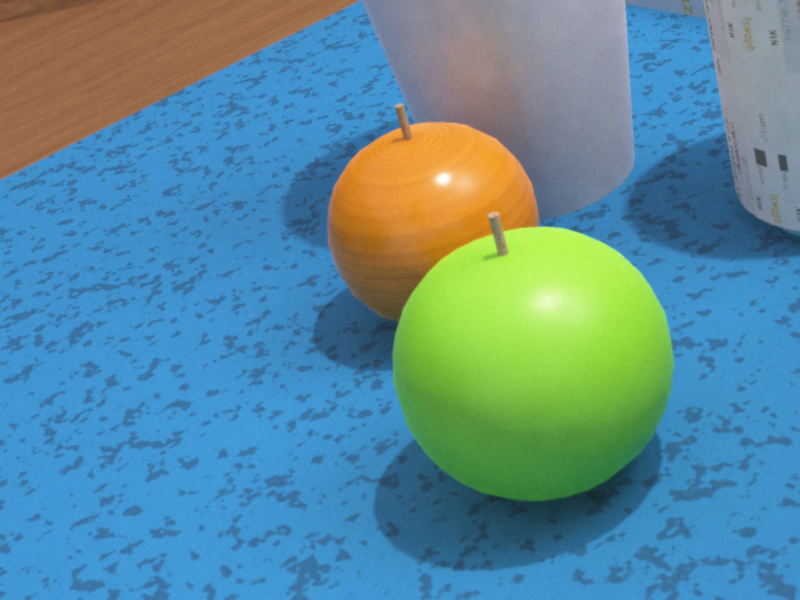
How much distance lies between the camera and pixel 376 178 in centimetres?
42.1

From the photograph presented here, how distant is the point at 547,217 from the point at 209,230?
126 mm

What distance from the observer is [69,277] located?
21.27 inches

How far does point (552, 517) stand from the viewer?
36.3cm

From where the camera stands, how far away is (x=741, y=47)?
1.349ft

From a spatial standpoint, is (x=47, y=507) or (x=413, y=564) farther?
(x=47, y=507)

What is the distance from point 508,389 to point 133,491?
13.0 cm

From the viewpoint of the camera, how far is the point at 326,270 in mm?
496

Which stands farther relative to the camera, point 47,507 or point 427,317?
point 47,507

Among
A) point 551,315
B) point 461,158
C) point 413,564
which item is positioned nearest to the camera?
point 551,315

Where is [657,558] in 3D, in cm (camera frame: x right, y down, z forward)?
(5.7, 5.7, 34.2)

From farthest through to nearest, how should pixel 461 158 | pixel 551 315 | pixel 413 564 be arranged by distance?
pixel 461 158
pixel 413 564
pixel 551 315

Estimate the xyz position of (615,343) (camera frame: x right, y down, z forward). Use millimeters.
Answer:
(47, 9, 337)

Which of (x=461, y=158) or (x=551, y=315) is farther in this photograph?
(x=461, y=158)

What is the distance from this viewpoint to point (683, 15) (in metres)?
0.596

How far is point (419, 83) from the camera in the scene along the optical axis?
46.9 centimetres

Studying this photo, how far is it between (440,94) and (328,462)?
12.4 cm

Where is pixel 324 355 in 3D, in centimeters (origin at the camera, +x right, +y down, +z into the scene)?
(-2.2, 1.6, 45.2)

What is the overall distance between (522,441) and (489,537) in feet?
0.118

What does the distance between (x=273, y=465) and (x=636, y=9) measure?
0.941 ft

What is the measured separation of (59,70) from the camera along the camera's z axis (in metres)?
2.815

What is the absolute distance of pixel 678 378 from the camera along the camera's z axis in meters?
0.397

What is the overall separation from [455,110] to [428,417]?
14.7 cm
